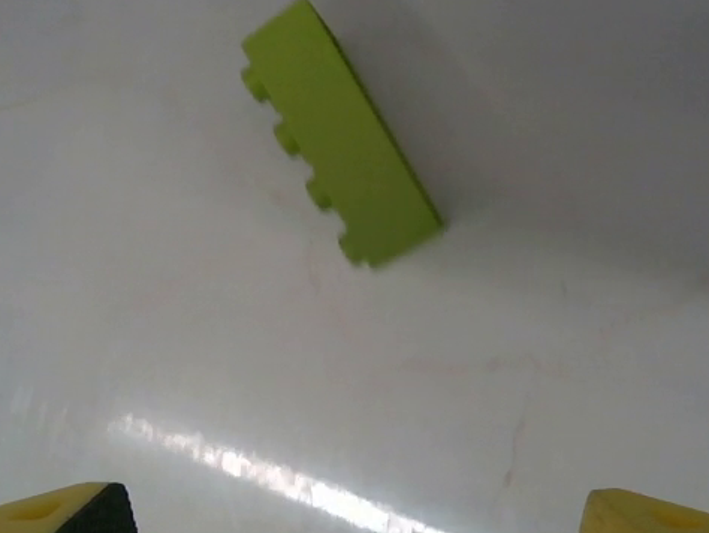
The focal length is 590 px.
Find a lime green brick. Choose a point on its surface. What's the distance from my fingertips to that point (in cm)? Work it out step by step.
Where the fingertips would meet: at (354, 514), depth ≈ 9.4 cm
Lime green brick: at (299, 71), depth ≈ 13.7 cm
Ahead = object depth - fingertip depth = 13.7 - 9.4 = 4.3 cm
Right of the fingertips ≈ -1.2 cm
Down from the fingertips ≈ -8.8 cm
Total distance = √(ahead² + right² + down²) = √(4.3² + (-1.2)² + (-8.8)²) = 9.9 cm
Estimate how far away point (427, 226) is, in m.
0.136
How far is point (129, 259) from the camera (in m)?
0.186
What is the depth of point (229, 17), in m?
0.169
